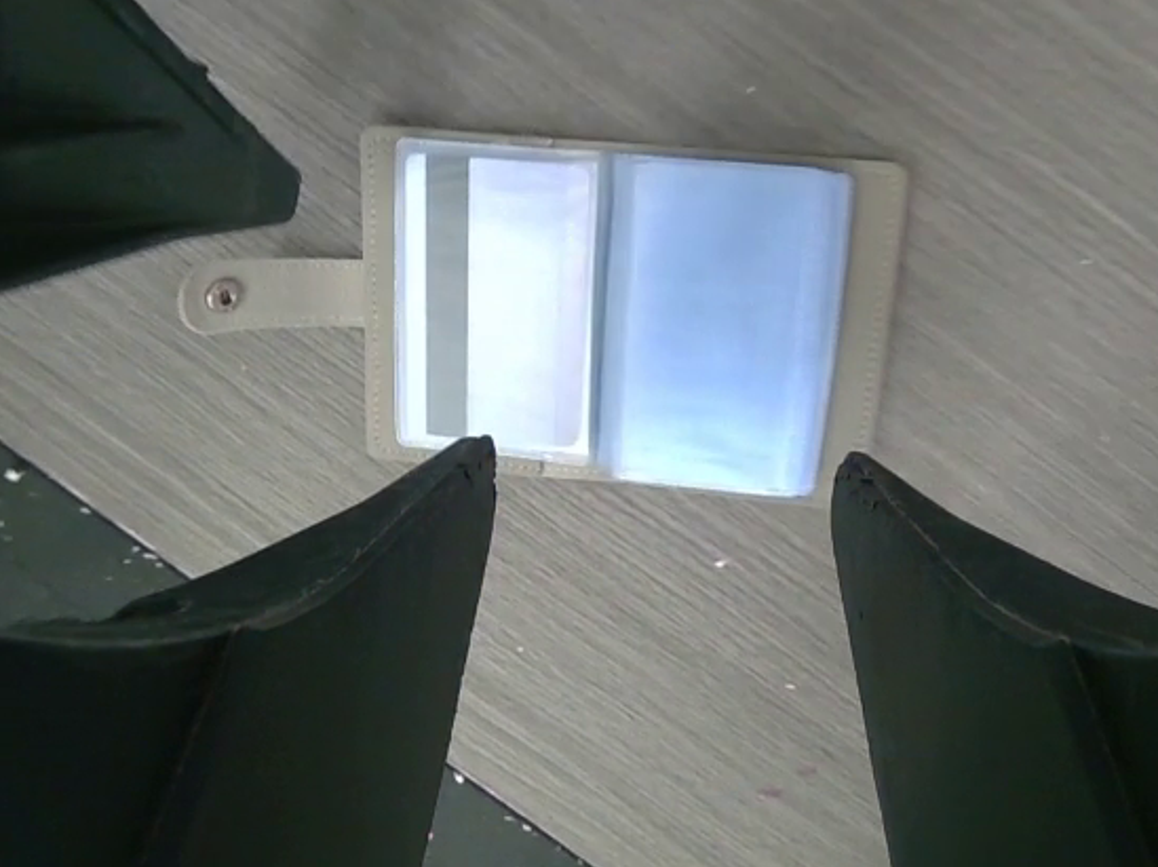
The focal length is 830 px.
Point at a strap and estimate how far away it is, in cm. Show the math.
Position in the image: (228, 296)
Edge pixels: (180, 297), (361, 297)
Size in the image = 361 - 180 = 181 px
Physical size ≈ 5.1 cm
Depth = focal length * physical size / size in the image = 830 * 5.1 / 181 = 23.4 cm
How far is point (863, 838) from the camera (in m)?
0.284
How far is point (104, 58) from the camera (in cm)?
14.3
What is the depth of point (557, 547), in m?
0.274
